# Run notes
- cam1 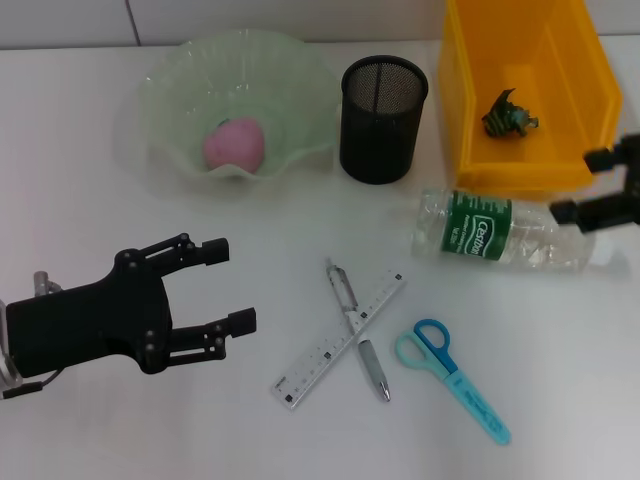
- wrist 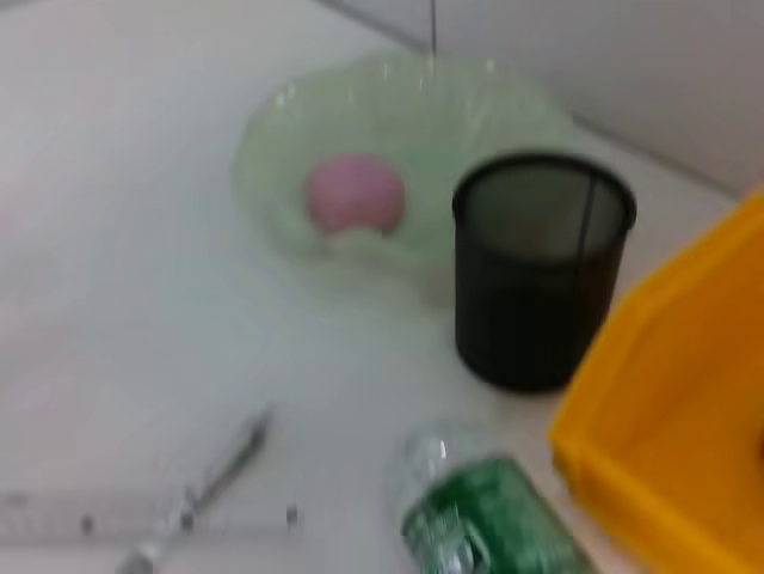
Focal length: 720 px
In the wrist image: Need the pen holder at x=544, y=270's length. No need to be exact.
5 inches

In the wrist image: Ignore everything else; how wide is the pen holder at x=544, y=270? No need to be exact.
3 inches

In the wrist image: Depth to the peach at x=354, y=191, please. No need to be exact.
17 inches

